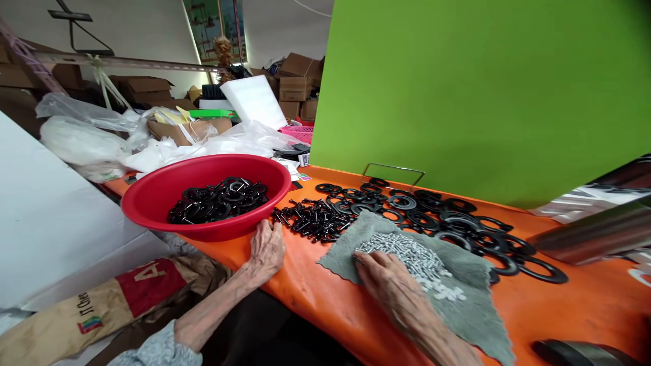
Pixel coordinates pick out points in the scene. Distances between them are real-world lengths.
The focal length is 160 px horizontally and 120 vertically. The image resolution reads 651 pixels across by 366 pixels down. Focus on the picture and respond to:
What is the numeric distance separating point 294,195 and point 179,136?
571mm

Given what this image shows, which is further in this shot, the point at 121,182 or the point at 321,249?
the point at 121,182

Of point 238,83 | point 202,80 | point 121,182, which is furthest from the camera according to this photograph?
point 202,80

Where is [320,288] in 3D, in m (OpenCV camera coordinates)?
(-0.009, 0.231, 0.276)

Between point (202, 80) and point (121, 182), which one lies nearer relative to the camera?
point (121, 182)

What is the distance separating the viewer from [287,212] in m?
0.395

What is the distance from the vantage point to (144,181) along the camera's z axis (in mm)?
260

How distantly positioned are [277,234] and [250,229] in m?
0.076

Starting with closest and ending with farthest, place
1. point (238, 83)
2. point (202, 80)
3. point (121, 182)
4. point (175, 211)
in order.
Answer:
point (175, 211)
point (121, 182)
point (238, 83)
point (202, 80)

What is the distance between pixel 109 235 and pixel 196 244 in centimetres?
45.5

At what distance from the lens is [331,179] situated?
2.038 feet

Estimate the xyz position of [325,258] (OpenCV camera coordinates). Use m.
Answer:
(0.000, 0.193, 0.328)

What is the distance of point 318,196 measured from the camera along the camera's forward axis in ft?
1.647

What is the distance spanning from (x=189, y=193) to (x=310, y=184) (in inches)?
14.79

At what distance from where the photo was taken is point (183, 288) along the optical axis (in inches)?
17.05

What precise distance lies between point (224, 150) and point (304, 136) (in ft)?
1.330

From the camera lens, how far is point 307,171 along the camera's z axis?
2.093ft

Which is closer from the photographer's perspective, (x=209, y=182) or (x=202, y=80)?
(x=209, y=182)

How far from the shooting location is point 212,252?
283mm

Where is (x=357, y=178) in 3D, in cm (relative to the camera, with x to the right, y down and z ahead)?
(10.7, -2.1, 65.2)

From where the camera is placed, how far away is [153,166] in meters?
0.437

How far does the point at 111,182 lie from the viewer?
38.3cm

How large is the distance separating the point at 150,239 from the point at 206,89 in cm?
98.8
